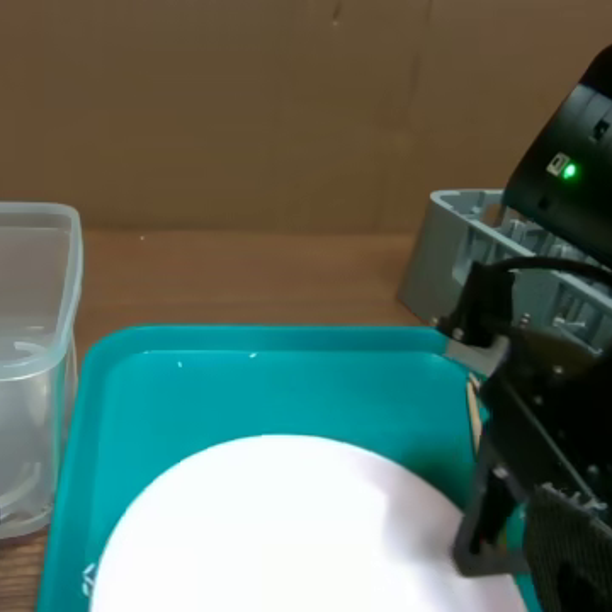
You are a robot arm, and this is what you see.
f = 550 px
How far does the arm still need to advance before the fingertips are even with the teal tray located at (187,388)?

Looks like 10 inches.

What left-right shift would put the TCP in line with the teal tray?

It comes to 2 inches to the left.

